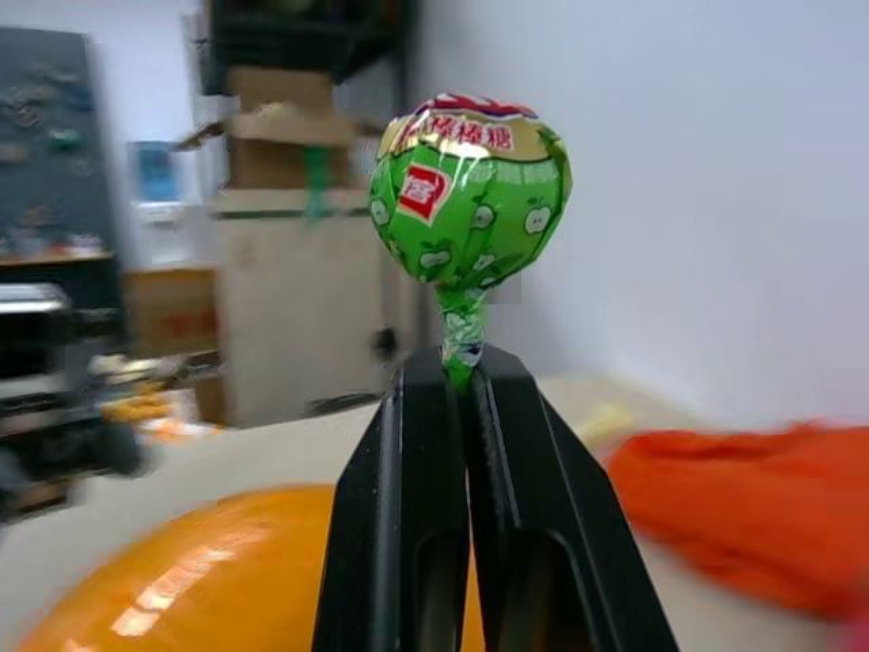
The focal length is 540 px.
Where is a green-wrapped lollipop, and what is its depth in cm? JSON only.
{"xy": [467, 204], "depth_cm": 8.2}
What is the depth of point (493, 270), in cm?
8.8
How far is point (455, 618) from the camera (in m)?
0.061
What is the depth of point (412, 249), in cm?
8.6
